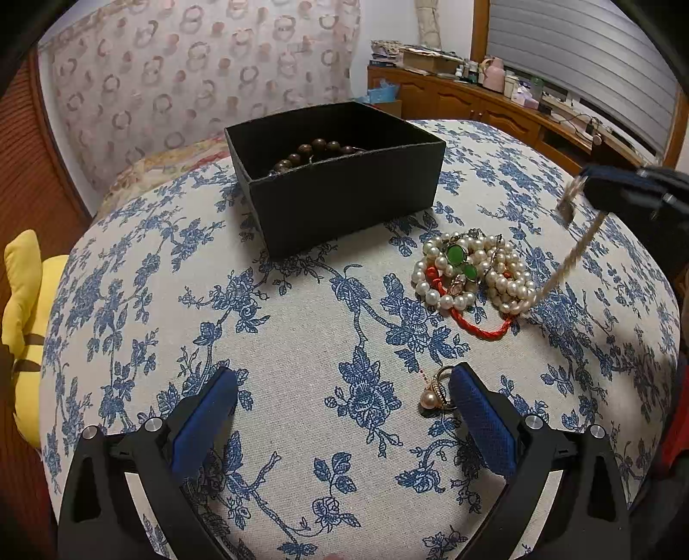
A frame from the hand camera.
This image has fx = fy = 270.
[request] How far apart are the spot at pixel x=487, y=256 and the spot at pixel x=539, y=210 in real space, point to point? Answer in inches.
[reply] Straight line: 5 inches.
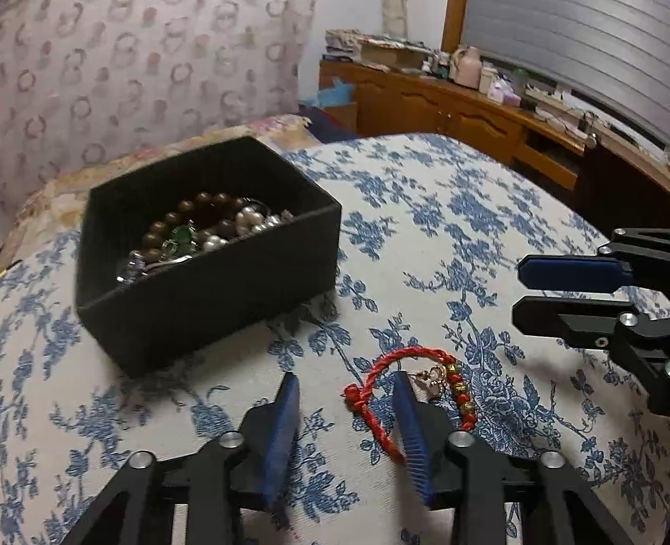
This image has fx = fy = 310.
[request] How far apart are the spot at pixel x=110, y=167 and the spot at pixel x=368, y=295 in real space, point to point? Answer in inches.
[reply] Straight line: 52 inches.
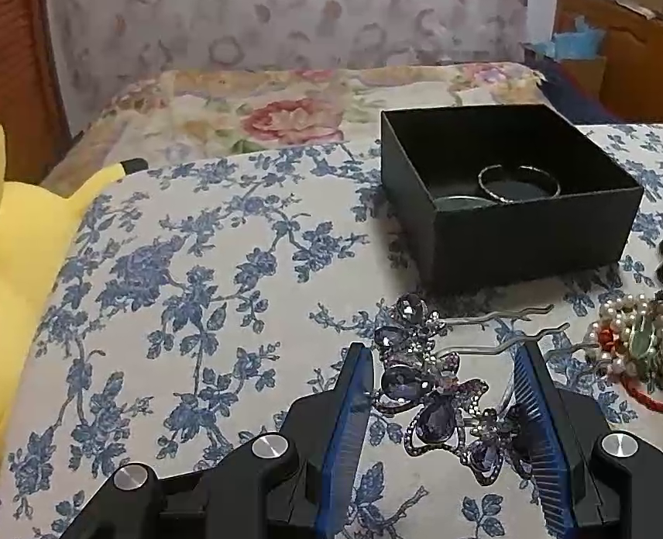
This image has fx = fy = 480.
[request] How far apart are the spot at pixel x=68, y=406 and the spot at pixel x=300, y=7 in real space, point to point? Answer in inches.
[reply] Straight line: 80 inches.
